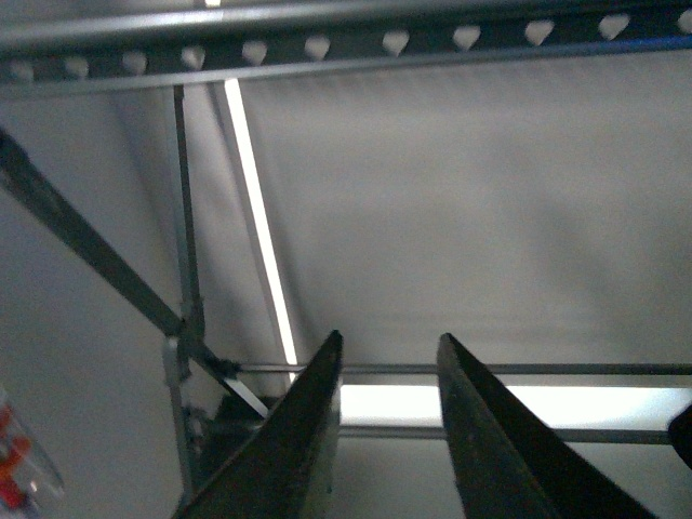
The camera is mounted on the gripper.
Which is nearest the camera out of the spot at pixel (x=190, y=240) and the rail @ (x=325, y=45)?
rail @ (x=325, y=45)

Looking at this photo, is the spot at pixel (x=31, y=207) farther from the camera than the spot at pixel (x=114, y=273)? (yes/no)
No

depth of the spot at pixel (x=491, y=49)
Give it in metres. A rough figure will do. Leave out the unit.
0.31

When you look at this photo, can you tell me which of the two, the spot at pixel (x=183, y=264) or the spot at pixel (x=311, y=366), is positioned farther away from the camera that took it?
spot at pixel (x=183, y=264)

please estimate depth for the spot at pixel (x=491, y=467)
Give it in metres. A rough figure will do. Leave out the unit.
0.07

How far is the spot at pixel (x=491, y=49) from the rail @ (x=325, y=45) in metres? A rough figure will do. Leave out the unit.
0.12

